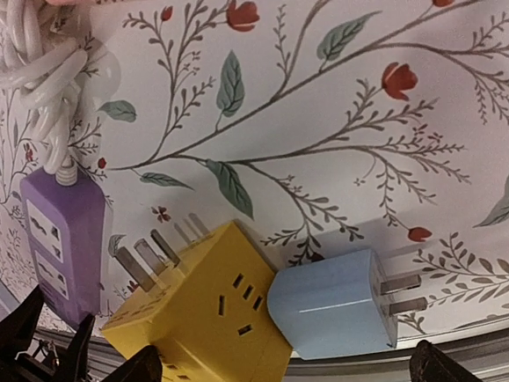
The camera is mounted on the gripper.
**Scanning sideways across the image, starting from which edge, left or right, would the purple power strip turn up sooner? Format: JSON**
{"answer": "left"}

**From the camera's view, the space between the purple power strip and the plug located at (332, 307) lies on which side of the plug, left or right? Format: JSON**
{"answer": "left"}

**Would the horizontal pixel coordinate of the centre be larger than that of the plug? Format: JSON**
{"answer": "no"}

